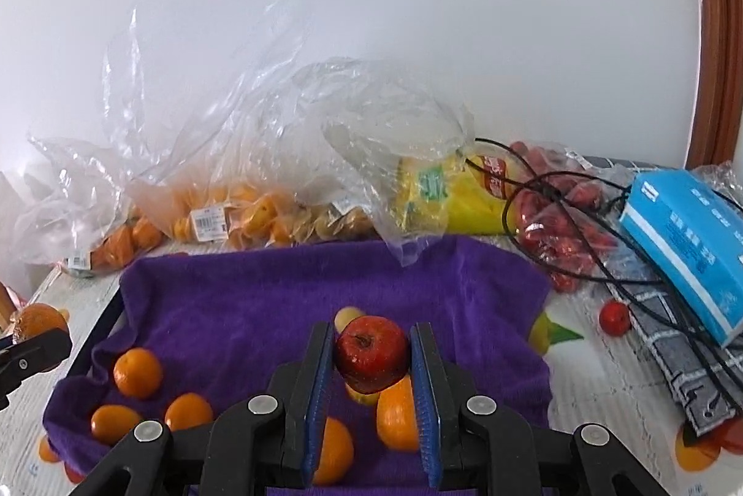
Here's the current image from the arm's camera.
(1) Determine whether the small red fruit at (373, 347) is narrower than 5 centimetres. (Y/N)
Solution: Y
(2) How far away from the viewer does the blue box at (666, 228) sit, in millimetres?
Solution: About 235 millimetres
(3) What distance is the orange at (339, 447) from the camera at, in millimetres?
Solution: About 175 millimetres
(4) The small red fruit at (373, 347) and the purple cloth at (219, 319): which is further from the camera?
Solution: The purple cloth
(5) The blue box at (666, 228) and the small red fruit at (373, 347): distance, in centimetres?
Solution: About 27.0 centimetres
